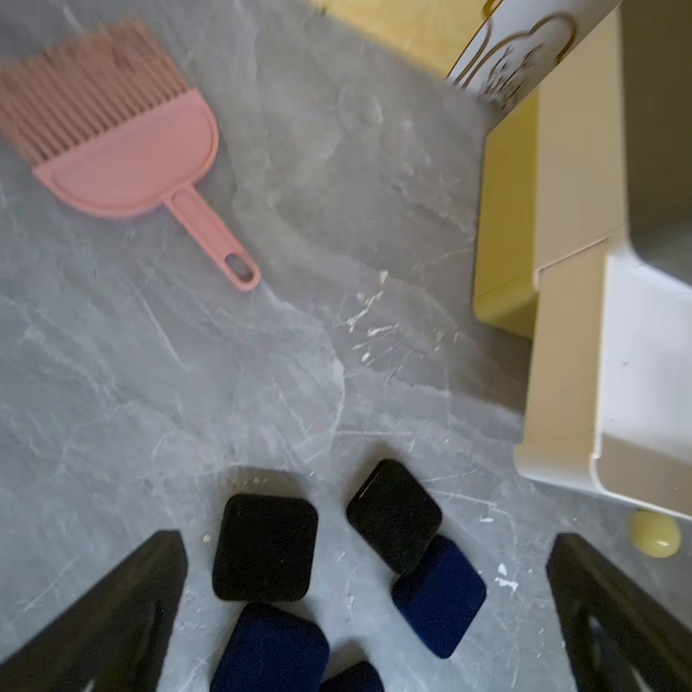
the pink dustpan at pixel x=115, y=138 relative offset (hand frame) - left by 16 cm, up by 8 cm, forward by 22 cm
